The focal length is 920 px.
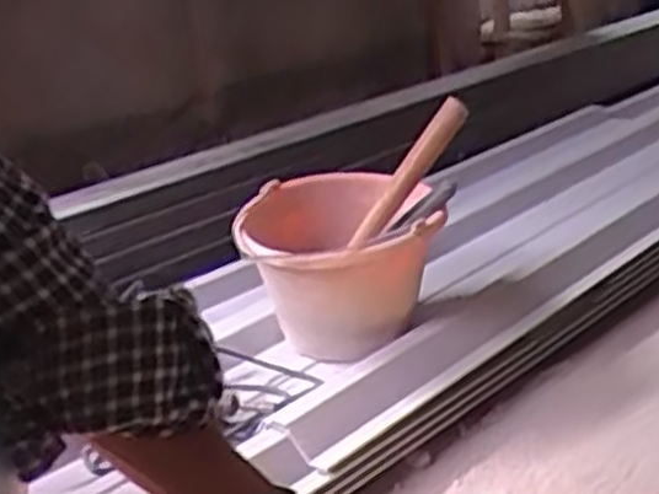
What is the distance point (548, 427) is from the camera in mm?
1003

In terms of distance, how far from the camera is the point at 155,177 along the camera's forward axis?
5.573ft

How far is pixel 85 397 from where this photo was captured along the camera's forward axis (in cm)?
38.7

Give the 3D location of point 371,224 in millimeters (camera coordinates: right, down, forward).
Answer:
(53, -28, 1143)

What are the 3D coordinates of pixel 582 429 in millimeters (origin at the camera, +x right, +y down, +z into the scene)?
(274, 198, 987)

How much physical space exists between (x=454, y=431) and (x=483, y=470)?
0.266 ft

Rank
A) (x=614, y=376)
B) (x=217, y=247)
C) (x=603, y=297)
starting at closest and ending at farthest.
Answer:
(x=614, y=376) < (x=603, y=297) < (x=217, y=247)

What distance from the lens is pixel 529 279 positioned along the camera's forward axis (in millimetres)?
1225

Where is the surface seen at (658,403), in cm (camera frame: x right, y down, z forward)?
(35.8, 17.1, 98.8)

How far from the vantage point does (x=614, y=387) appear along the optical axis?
3.551 feet

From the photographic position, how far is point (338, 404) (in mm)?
983

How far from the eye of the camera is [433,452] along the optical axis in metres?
0.969

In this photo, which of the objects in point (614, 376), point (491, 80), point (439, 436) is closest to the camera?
point (439, 436)

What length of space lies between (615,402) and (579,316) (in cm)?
19.2

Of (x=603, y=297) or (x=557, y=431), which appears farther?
(x=603, y=297)

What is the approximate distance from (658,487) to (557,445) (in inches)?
5.07

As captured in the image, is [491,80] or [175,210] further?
[491,80]

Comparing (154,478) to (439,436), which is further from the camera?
(439,436)

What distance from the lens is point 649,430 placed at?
936 mm

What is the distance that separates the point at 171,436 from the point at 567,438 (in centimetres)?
65.3

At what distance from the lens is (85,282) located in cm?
40.7

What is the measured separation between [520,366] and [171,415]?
2.583 feet

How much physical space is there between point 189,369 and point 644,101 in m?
2.019
